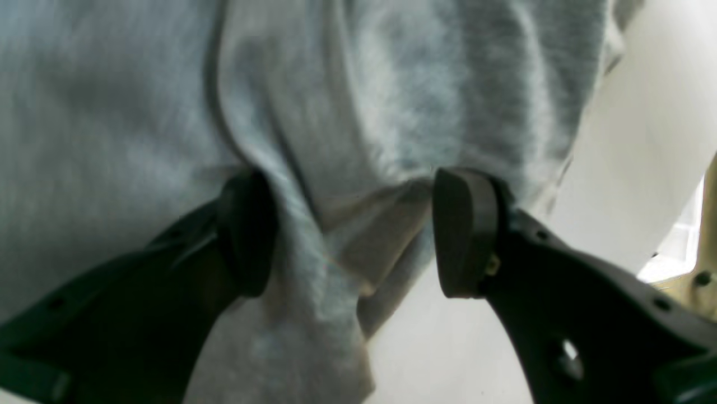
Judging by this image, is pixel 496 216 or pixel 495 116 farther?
pixel 495 116

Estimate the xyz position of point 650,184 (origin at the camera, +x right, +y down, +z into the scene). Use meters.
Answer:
(0.163, -0.012, 0.172)

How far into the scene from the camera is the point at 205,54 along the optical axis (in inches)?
4.08

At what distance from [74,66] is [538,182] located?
16.6 cm

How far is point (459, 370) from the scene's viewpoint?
15.6 cm

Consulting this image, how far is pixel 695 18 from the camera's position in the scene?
0.161 m

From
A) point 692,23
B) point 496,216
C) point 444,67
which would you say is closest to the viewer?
point 496,216

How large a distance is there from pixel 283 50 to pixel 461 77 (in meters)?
0.062

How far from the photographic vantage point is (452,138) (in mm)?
113

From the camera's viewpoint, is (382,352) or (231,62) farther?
(382,352)

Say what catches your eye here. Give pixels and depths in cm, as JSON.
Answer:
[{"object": "t-shirt", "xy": [347, 129], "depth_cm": 10.0}]

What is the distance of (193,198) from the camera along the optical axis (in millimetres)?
102

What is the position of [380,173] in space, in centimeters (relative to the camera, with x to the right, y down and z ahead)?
(0.5, -1.1, 10.2)

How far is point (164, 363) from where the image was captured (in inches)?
2.69

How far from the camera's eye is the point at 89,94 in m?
0.101

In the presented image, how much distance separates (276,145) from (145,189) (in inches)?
1.96

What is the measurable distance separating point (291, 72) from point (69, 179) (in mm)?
87

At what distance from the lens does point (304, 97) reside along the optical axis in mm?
98
